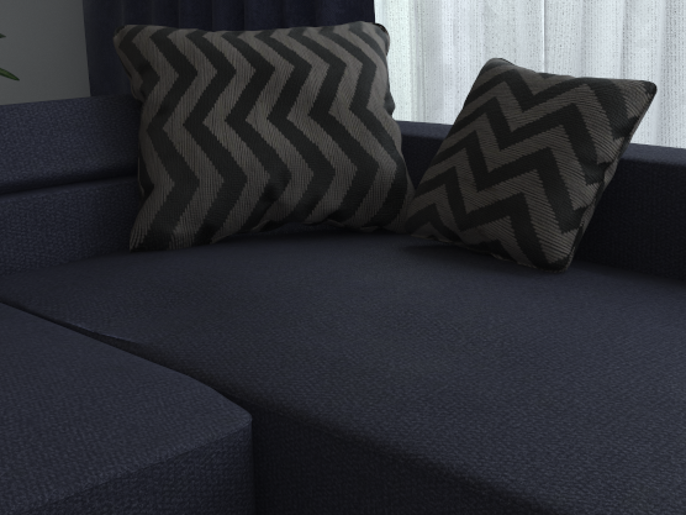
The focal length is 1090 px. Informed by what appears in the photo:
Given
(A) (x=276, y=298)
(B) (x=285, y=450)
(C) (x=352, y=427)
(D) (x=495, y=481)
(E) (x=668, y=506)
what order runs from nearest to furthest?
(E) (x=668, y=506) → (D) (x=495, y=481) → (C) (x=352, y=427) → (B) (x=285, y=450) → (A) (x=276, y=298)

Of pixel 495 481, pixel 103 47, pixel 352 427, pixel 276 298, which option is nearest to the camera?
pixel 495 481

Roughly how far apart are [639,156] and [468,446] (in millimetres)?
891

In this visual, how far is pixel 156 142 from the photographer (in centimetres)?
217

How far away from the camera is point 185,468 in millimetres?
1305

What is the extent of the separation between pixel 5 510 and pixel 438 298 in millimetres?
728

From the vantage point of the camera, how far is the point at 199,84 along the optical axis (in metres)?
2.19

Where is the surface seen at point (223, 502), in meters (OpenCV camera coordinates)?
(-0.14, 0.30, 1.36)

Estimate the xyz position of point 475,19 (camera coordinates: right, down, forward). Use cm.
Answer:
(37, -66, 298)

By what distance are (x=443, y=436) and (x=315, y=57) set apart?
3.86 feet

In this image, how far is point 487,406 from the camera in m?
1.30

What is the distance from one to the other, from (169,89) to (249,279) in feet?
1.80

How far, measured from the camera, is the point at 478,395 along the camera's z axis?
1.33 meters

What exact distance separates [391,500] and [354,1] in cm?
221

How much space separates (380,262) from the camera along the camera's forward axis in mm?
1928

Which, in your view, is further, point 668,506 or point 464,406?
point 464,406

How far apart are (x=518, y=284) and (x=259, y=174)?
0.62m

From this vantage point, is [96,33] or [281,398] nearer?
[281,398]

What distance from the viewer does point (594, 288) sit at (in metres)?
1.74

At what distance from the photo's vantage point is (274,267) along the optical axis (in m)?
1.90

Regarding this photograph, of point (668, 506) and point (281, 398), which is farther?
point (281, 398)

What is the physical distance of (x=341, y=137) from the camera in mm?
2178

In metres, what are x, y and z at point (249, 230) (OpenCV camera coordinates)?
(-0.18, -0.06, 2.20)
